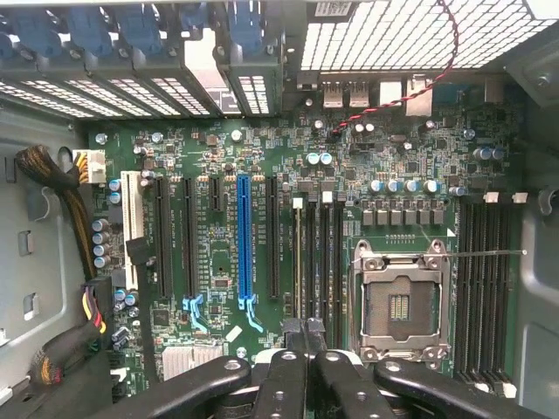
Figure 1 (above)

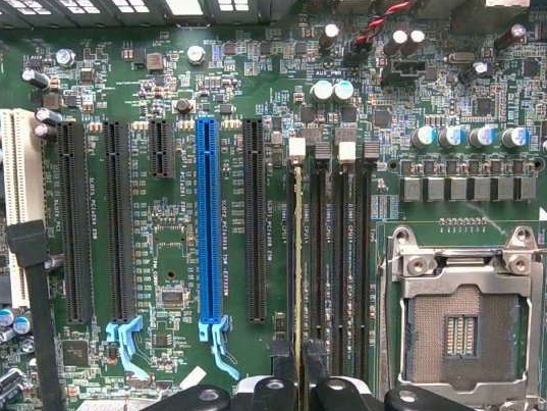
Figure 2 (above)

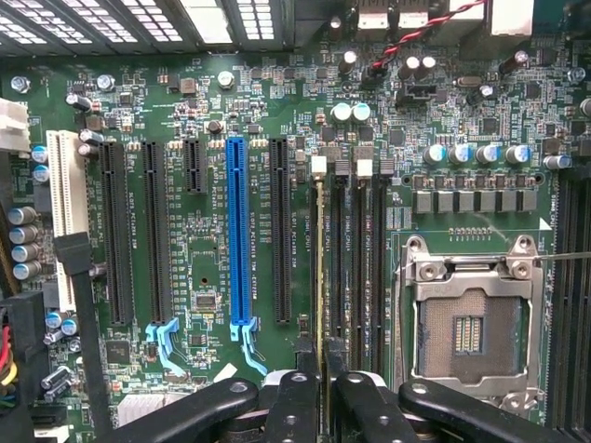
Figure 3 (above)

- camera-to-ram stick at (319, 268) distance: 17.9cm.
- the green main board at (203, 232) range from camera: 18.6cm.
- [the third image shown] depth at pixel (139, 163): 18.3cm.
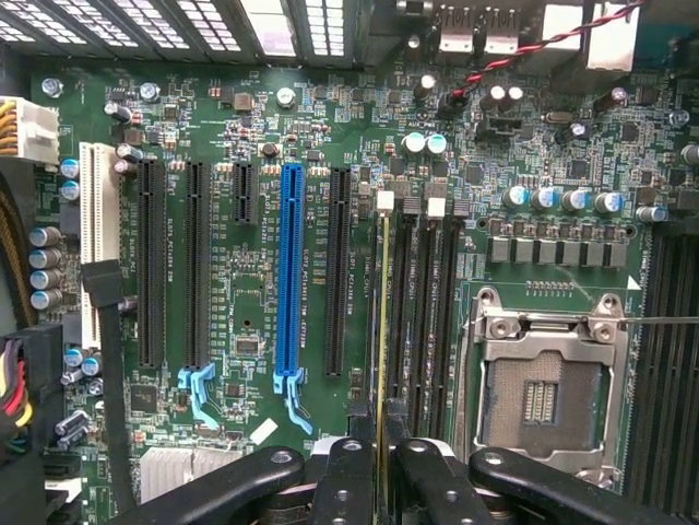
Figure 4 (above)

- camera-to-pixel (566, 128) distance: 17.9cm.
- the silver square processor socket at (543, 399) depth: 19.7cm.
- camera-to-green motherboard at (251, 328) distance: 19.5cm.
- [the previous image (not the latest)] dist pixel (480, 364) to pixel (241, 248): 13.7cm.
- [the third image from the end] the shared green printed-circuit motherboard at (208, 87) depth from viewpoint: 18.1cm.
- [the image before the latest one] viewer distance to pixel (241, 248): 17.7cm.
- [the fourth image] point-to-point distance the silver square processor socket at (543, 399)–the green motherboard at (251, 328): 13.8cm.
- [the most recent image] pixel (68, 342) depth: 19.2cm.
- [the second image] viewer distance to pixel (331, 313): 18.6cm.
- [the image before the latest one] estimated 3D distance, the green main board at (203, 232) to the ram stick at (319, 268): 6.1cm.
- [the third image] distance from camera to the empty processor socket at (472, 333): 18.7cm.
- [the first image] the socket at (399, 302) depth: 26.1cm.
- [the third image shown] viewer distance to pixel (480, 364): 18.8cm.
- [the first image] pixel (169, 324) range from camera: 26.6cm.
